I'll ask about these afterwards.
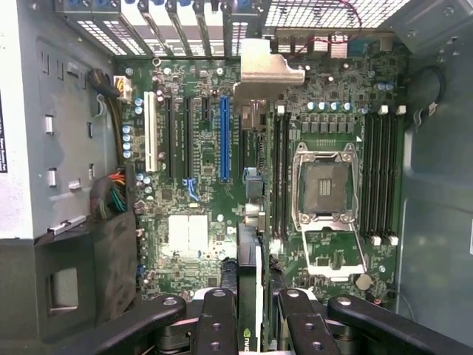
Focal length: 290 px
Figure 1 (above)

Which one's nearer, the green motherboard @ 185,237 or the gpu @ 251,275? the gpu
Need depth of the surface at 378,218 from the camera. roughly 0.338 m
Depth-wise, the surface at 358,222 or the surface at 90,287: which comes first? the surface at 90,287
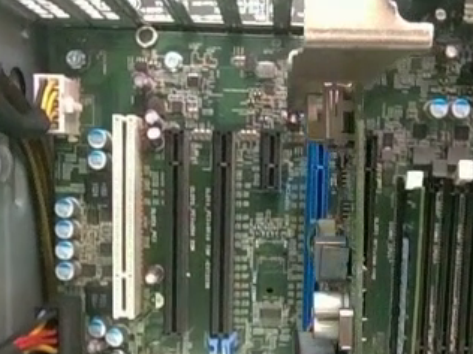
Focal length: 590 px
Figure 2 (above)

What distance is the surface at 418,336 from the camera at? roughly 0.252 m
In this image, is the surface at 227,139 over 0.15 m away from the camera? yes
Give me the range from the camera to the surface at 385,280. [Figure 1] roughly 0.351 m
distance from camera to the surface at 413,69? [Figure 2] roughly 0.256 m
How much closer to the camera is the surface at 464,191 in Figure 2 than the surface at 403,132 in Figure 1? 0.091 m
